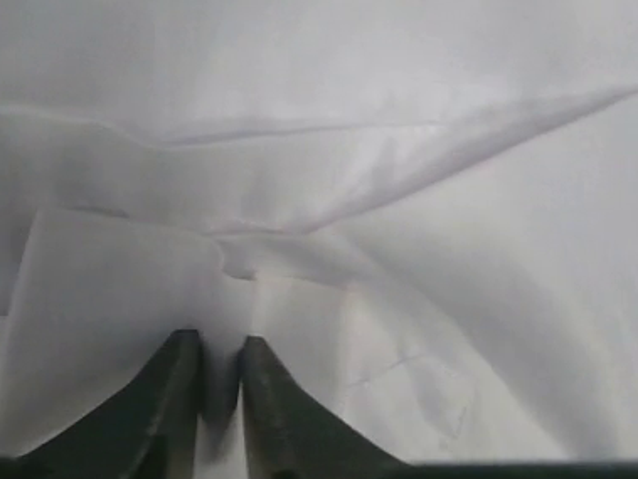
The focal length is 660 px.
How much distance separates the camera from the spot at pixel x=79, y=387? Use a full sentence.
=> From the lens, the spot at pixel x=79, y=387 is about 13.8 centimeters away.
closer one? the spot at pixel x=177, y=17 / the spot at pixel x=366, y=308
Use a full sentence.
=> Of the spot at pixel x=177, y=17 and the spot at pixel x=366, y=308, the camera is closer to the spot at pixel x=177, y=17.
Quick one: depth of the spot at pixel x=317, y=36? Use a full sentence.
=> From the viewpoint of this photo, the spot at pixel x=317, y=36 is 11.9 centimeters away.
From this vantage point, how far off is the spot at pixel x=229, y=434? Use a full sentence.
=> In camera coordinates, the spot at pixel x=229, y=434 has a depth of 15.3 centimeters.
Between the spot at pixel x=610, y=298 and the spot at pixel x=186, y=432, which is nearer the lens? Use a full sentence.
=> Between the spot at pixel x=186, y=432 and the spot at pixel x=610, y=298, the lens is nearest to the spot at pixel x=186, y=432.
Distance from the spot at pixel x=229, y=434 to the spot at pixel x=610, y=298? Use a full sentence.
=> From the spot at pixel x=610, y=298 to the spot at pixel x=229, y=434 it is 9.5 centimeters.
